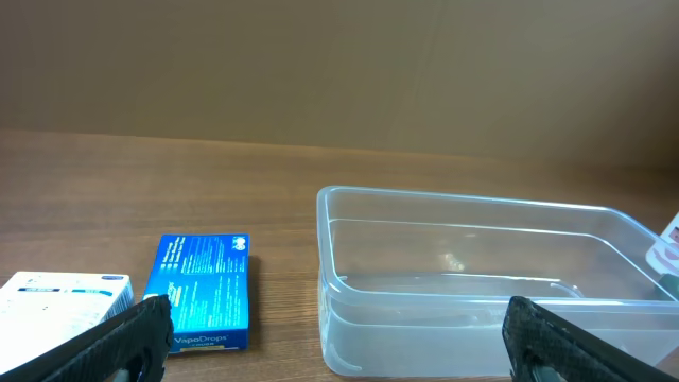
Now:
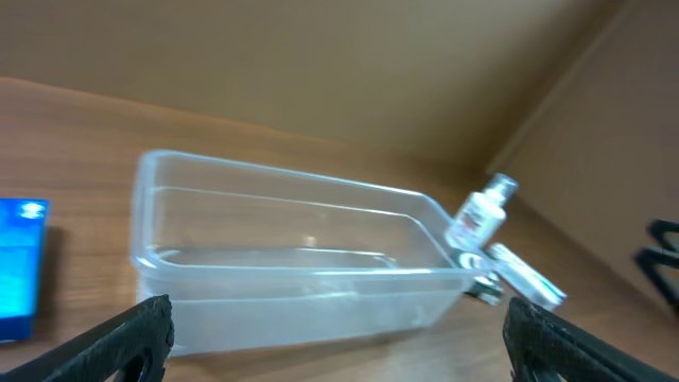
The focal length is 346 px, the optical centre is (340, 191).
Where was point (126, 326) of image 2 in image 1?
on the gripper
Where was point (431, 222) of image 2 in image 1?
[625, 241]
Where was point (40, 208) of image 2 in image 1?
[244, 241]
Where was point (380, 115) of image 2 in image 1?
[535, 122]
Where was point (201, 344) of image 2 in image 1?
[376, 367]
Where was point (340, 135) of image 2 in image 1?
[489, 150]
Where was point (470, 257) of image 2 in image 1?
out of view
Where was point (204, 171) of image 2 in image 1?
[365, 202]
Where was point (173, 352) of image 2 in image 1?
[349, 372]
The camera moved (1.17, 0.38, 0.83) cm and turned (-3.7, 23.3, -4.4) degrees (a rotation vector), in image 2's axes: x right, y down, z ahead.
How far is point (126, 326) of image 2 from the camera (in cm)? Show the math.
Same point in image 1: it moves with the camera, so can't triangulate
Depth by eye ≈ 7.6 cm
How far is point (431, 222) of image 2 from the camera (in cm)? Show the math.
Same point in image 1: (625, 241)
Lens distortion: small
Corrected for the turn = (625, 241) rotated by (3.7, -23.3, 4.4) degrees = (437, 223)
Parallax in x = 437 - 431 = 6 px, too small to triangulate
Depth by eye ≈ 40.1 cm
